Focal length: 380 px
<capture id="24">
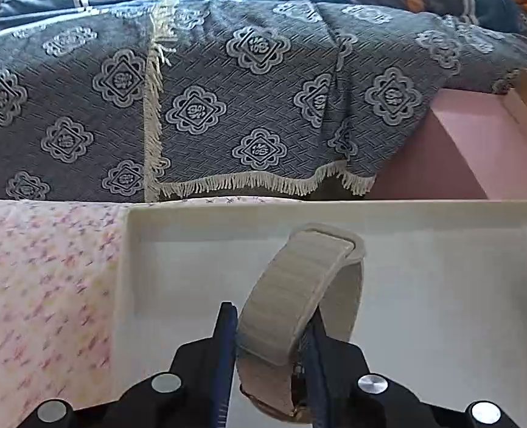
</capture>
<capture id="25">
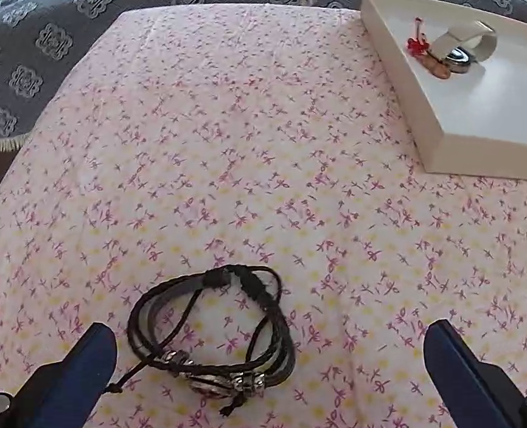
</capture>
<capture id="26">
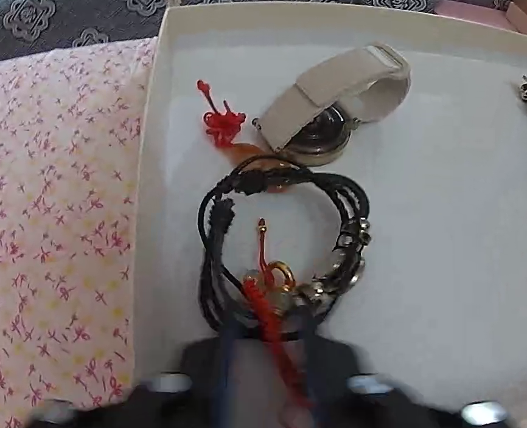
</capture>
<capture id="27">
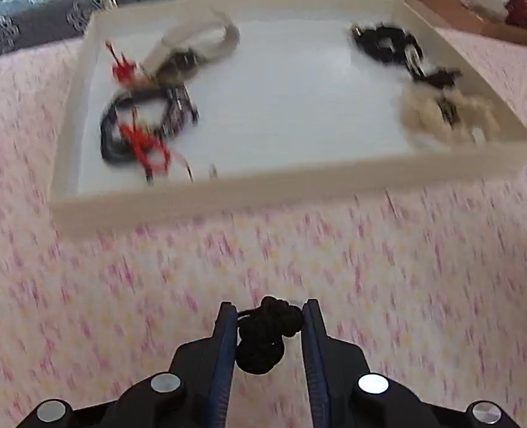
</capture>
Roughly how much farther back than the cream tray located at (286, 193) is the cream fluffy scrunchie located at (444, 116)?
46 millimeters.
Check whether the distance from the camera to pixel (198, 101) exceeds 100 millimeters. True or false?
True.
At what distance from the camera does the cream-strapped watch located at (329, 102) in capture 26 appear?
159 millimeters.
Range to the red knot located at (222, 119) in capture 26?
176 millimeters.
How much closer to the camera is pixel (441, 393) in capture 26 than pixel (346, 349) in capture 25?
31 millimeters.
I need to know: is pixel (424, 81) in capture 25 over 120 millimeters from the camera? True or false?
True.
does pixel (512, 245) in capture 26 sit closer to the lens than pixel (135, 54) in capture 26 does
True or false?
True.
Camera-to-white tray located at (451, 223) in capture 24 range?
234 millimeters.
